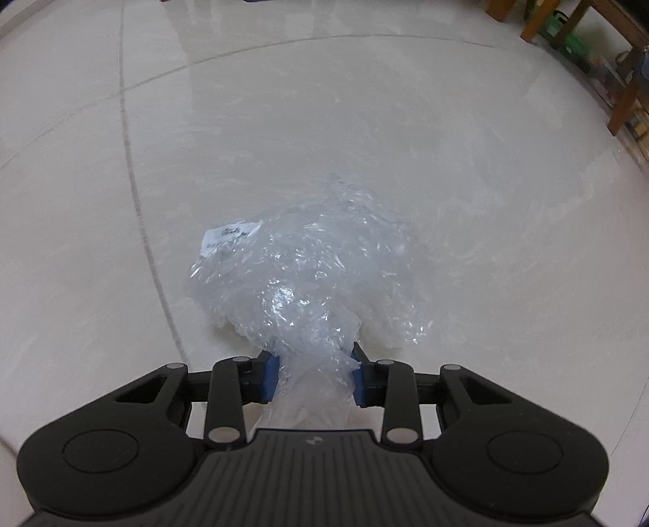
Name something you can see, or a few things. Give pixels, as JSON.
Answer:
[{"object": "crinkled clear bag", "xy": [312, 280]}]

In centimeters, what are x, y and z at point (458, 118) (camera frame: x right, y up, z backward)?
(17.9, 19.5, -30.9)

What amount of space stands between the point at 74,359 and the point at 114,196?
147 millimetres

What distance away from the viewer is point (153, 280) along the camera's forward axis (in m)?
0.21

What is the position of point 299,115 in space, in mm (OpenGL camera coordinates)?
(-16, 158, -270)

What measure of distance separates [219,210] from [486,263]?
0.24 m

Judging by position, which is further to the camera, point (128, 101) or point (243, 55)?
point (243, 55)

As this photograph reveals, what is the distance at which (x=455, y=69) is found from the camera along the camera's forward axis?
35.2cm

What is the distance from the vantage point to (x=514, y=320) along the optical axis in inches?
9.45

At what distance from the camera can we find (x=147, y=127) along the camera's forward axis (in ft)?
0.80

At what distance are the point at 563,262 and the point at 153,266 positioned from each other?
43.6 centimetres

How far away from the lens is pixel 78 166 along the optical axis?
0.725 ft

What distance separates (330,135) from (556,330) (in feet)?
1.05

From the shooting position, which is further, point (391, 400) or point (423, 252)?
point (423, 252)

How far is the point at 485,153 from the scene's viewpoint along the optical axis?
0.30 m

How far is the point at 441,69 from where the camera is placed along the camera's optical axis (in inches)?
13.47

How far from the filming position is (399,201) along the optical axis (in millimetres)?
256

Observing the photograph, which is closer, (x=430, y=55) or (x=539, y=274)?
(x=539, y=274)
